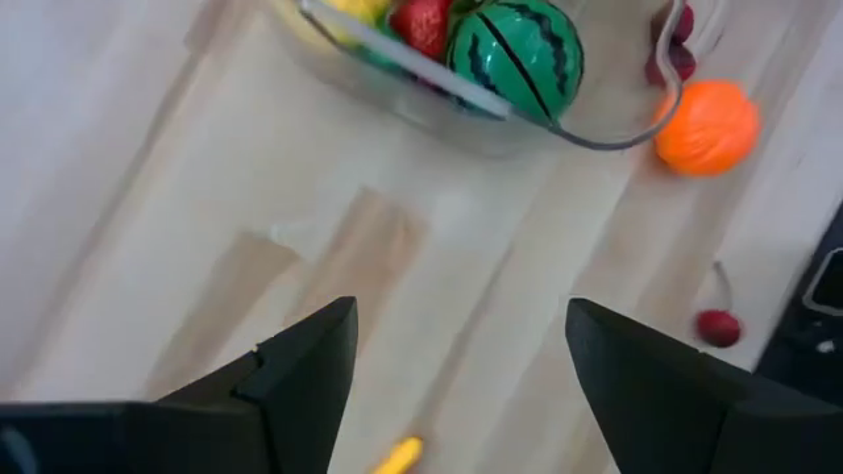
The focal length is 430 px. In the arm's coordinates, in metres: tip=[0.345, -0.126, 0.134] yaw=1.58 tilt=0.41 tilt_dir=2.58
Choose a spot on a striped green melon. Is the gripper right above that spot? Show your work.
Striped green melon: at (518, 61)
Going straight down, the gripper lands at: (391, 275)
Error right in the picture ~ 0.042 m
Error up in the picture ~ 0.093 m
Picture right, in the arm's axes = (cos(yaw), sin(yaw)) = (cos(1.58), sin(1.58)) = (-0.009, 1.000)
Picture up, in the arm's axes = (-sin(yaw), cos(yaw)) = (-1.000, -0.009)
Move = error right * picture right + error up * picture up = 0.042 * (-0.009, 1.000) + 0.093 * (-1.000, -0.009) = (-0.093, 0.041) m
Goal = tip + move = (0.345, -0.126) + (-0.093, 0.041) = (0.252, -0.085) m
Distance to move = sqrt((-0.093)**2 + 0.041**2) = 0.102 m
Lined up (within 0.02 m)? 0.102 >= 0.02, so no
